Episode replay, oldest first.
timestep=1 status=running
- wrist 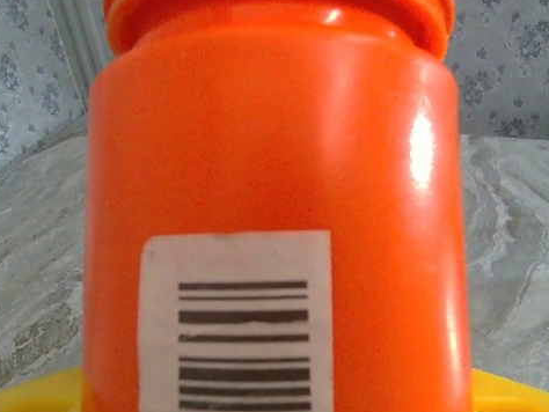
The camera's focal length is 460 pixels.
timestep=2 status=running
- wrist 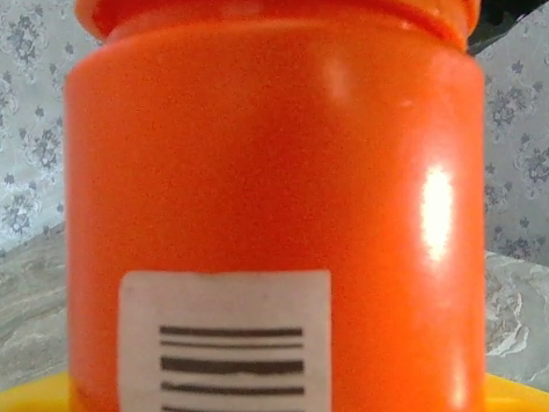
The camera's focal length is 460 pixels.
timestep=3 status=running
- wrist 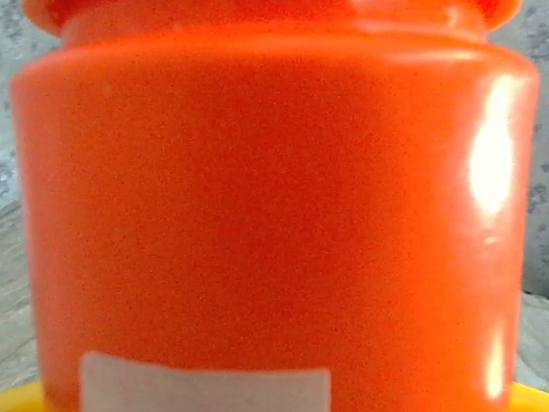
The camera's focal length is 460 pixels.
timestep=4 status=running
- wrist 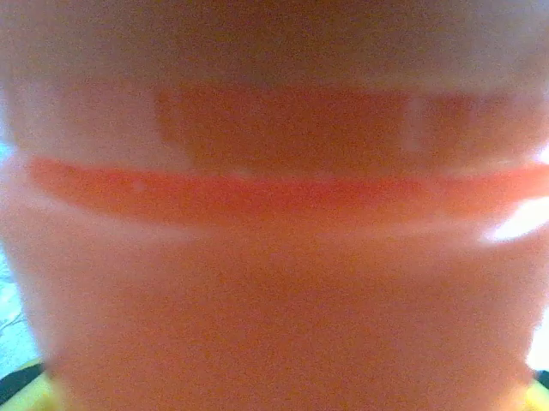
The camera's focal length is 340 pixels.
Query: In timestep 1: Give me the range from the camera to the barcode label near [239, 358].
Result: 1.7 inches
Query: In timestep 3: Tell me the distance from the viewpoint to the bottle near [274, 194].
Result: 1.6 inches
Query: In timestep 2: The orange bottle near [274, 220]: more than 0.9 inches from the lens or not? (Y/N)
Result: Y
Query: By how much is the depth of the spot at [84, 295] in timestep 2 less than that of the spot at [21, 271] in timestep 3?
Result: 17.4 inches
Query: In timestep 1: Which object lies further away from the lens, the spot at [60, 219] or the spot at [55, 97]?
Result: the spot at [55, 97]
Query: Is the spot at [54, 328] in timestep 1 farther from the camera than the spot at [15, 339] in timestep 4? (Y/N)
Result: Y
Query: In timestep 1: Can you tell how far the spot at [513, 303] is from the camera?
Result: 14.2 inches
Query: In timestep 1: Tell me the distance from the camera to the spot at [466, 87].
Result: 24.6 inches
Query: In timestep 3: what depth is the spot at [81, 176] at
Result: 1.8 inches
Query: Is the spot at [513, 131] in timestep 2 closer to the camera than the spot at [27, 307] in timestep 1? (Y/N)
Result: N
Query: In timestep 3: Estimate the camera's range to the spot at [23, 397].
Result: 2.7 inches
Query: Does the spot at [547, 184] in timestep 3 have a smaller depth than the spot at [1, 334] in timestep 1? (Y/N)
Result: N
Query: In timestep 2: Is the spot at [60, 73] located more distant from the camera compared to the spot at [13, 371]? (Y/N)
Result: Y
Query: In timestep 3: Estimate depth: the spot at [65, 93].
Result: 1.7 inches
